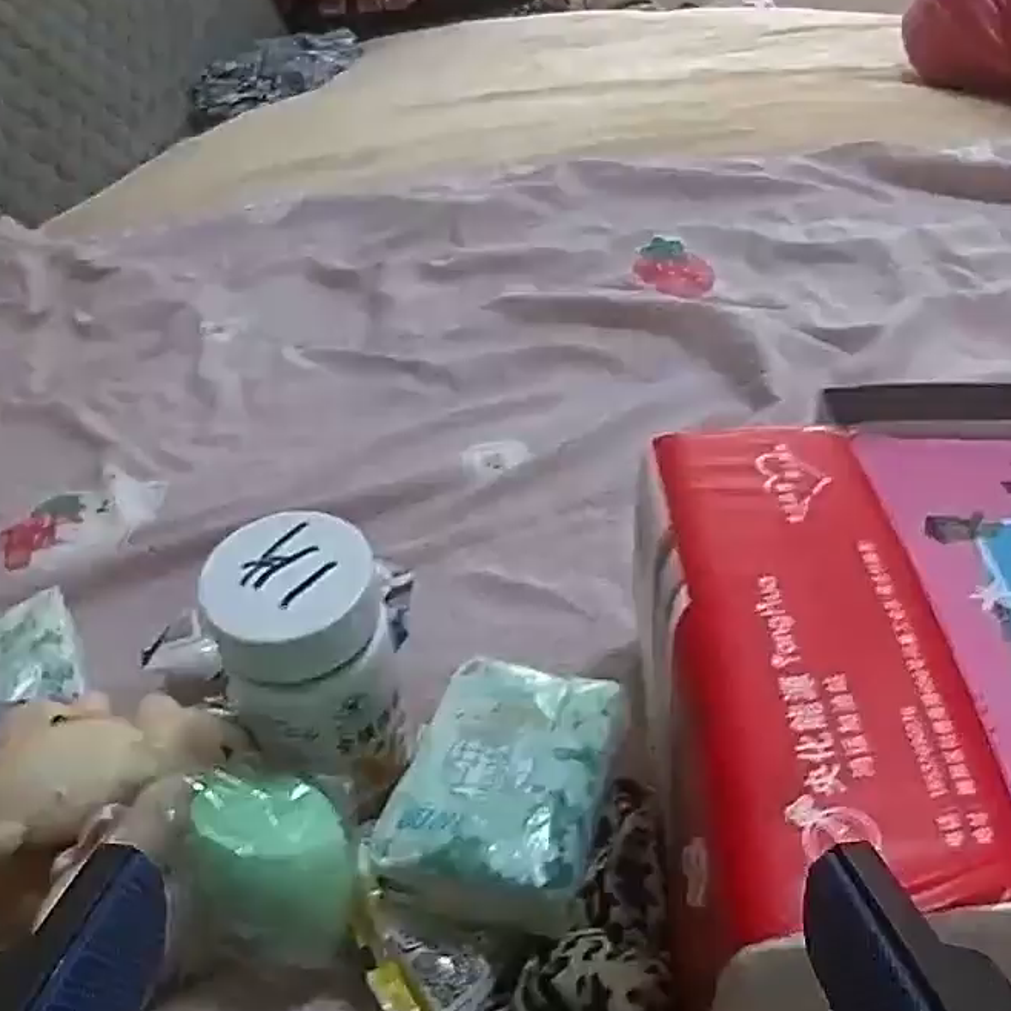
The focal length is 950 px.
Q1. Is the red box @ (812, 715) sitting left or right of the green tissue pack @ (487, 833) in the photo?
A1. right

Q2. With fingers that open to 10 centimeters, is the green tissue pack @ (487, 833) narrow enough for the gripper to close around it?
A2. yep

